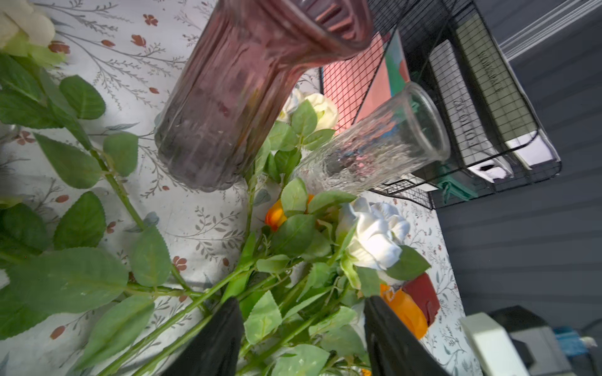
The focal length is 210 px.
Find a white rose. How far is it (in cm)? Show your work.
Pixel: (375, 251)
Endpoints: (348, 246), (388, 223)
Size in the image = sqrt((388 - 348)^2 + (246 - 223)^2) = 46 px
Physical size: about 4.5 cm
Distance = focal length * physical size / size in the image = 210 * 4.5 / 46 = 20.5 cm
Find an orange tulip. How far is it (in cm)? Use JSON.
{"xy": [398, 300], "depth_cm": 32.3}
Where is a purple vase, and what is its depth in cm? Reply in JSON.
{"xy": [264, 41], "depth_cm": 11.2}
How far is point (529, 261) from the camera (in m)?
0.473
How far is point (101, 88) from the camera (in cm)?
21.9
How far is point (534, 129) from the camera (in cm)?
31.2
